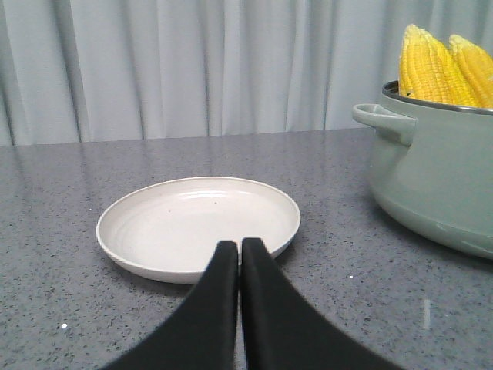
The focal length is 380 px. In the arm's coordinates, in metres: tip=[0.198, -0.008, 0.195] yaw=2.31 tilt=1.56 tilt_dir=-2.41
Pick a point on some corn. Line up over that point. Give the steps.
Corn: pixel (474, 62)
Going straight down, the gripper lands: below the picture
Gap right in the picture ≈ 0.279 m
Gap up in the picture ≈ 0.348 m
Picture right, in the arm's axes = (cos(yaw), sin(yaw)) = (cos(2.31), sin(2.31)) = (-0.674, 0.739)
Picture up, in the arm's axes = (-sin(yaw), cos(yaw)) = (-0.739, -0.674)
Move = gap right · picture right + gap up · picture up = 0.279 · (-0.674, 0.739) + 0.348 · (-0.739, -0.674) = (-0.445, -0.028) m
Goal = tip + move = (0.198, -0.008) + (-0.445, -0.028) = (-0.247, -0.036) m
Distance to move = √((-0.445)² + (-0.028)²) = 0.446 m
Lined up already (within 0.02 m)? 0.446 ≥ 0.02, so no
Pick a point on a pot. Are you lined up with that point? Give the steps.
Pot: pixel (430, 176)
Going straight down, the gripper lands: below the picture
Gap right in the picture ≈ 0.168 m
Gap up in the picture ≈ 0.200 m
Picture right, in the arm's axes = (cos(yaw), sin(yaw)) = (cos(2.31), sin(2.31)) = (-0.674, 0.739)
Picture up, in the arm's axes = (-sin(yaw), cos(yaw)) = (-0.739, -0.674)
Move = gap right · picture right + gap up · picture up = 0.168 · (-0.674, 0.739) + 0.200 · (-0.739, -0.674) = (-0.261, -0.011) m
Goal = tip + move = (0.198, -0.008) + (-0.261, -0.011) = (-0.063, -0.019) m
Distance to move = √((-0.261)² + (-0.011)²) = 0.261 m
Lined up (within 0.02 m)? 0.261 ≥ 0.02, so no
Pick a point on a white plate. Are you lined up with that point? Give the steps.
White plate: pixel (163, 230)
Going straight down, the gripper lands: below the picture
Gap right in the picture ≈ -0.074 m
Gap up in the picture ≈ 0.243 m
Picture right, in the arm's axes = (cos(yaw), sin(yaw)) = (cos(2.31), sin(2.31)) = (-0.674, 0.739)
Picture up, in the arm's axes = (-sin(yaw), cos(yaw)) = (-0.739, -0.674)
Move = gap right · picture right + gap up · picture up = -0.074 · (-0.674, 0.739) + 0.243 · (-0.739, -0.674) = (-0.130, -0.218) m
Goal = tip + move = (0.198, -0.008) + (-0.130, -0.218) = (0.068, -0.226) m
Distance to move = √((-0.130)² + (-0.218)²) = 0.254 m
Lined up (within 0.02 m)? 0.254 ≥ 0.02, so no
